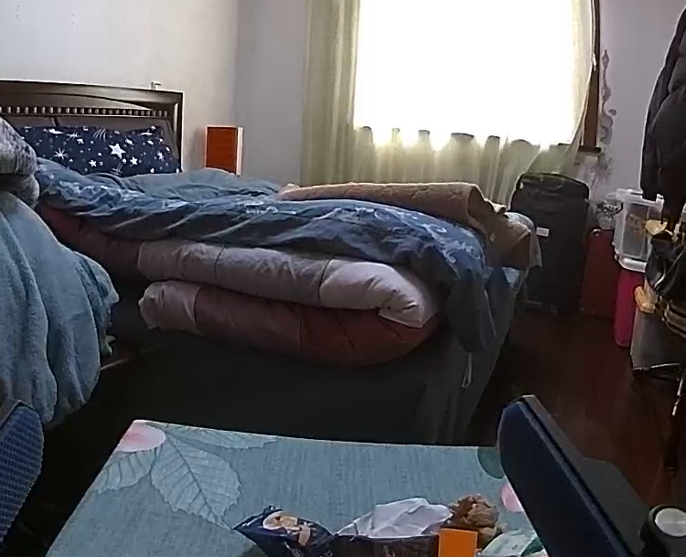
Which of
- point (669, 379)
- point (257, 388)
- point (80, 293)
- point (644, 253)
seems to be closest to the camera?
point (80, 293)

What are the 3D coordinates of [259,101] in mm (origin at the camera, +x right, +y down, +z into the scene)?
(-563, -1218, 3710)

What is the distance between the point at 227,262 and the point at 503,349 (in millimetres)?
1778

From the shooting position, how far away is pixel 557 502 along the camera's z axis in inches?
3.65

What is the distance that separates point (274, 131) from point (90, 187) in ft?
8.64

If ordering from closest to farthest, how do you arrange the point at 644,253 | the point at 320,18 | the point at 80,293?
the point at 80,293
the point at 644,253
the point at 320,18

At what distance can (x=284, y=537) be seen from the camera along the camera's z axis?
0.45 m

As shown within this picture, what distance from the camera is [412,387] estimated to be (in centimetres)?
88.2

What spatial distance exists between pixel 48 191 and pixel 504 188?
2.66 meters

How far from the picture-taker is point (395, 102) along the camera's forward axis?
338.2 cm

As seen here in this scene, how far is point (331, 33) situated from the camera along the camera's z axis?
3424 mm

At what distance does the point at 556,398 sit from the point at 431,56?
86.72 inches

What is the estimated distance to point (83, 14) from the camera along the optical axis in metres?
2.38

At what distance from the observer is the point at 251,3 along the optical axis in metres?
3.58

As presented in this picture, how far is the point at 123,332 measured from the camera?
1.05 meters

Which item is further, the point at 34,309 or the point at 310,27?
the point at 310,27

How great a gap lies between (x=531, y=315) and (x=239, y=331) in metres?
2.33

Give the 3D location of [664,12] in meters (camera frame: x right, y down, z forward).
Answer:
(1.972, -1.506, 2.657)

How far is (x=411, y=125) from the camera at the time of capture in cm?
338.5

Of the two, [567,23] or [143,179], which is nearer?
[143,179]

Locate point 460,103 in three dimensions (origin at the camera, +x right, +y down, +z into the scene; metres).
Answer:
(0.734, -1.043, 3.245)

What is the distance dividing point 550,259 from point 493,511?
259.8cm

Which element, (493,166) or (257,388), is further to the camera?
(493,166)
